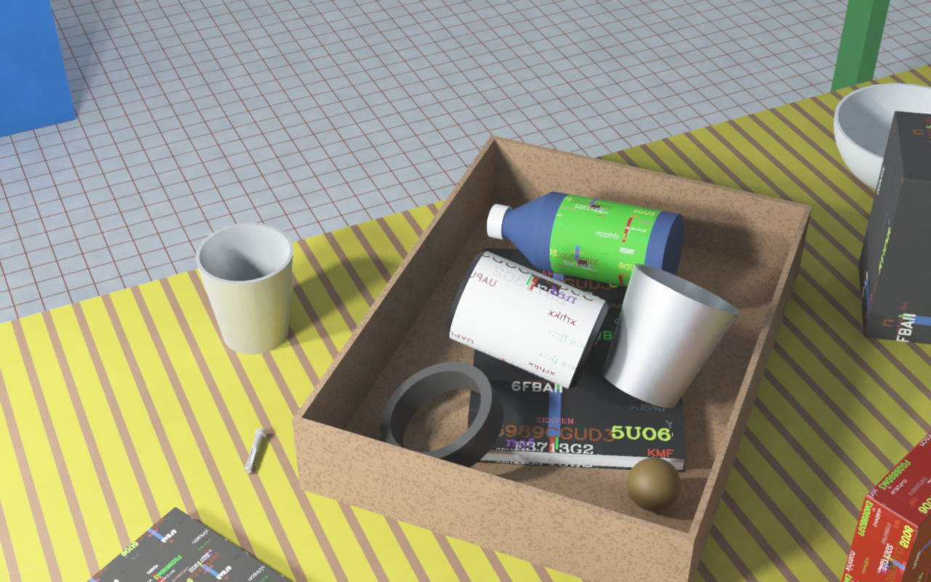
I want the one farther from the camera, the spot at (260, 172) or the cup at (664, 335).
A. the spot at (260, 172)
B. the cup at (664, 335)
A
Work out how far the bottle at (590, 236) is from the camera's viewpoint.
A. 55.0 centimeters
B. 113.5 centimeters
B
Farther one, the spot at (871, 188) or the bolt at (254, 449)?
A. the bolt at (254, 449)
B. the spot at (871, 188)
B
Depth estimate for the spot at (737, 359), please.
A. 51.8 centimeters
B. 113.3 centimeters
B
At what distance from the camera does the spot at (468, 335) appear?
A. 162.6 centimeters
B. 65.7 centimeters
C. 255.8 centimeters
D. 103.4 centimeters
D
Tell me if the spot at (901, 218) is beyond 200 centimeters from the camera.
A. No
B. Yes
A
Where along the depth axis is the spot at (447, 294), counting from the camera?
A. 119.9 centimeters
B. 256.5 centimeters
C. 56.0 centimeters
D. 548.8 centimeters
A
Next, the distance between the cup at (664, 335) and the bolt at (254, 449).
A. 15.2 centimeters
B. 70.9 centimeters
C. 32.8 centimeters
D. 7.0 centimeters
C
